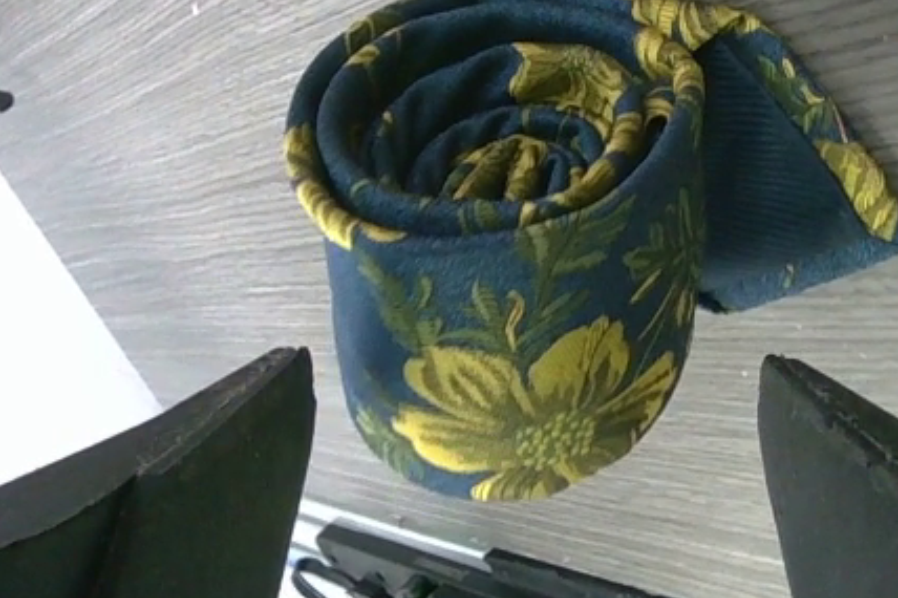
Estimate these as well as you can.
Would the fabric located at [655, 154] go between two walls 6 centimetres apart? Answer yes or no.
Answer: no
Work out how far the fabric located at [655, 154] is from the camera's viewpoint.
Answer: 13.2 centimetres
